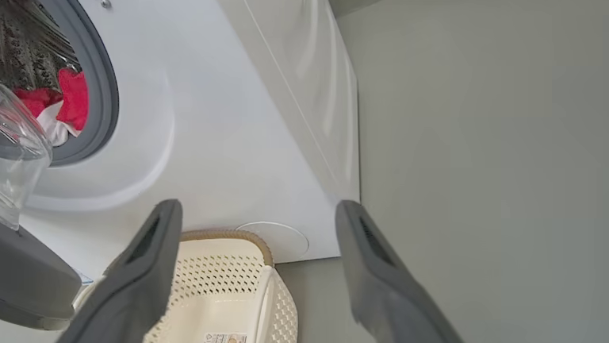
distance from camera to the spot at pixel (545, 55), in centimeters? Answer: 72.8
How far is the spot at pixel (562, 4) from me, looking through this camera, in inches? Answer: 31.5
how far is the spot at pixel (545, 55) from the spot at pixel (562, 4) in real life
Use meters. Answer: 0.156
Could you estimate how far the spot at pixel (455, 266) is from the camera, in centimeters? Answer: 53.2
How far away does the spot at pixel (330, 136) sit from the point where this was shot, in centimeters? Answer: 54.7
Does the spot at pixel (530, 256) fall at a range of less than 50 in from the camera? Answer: Yes.
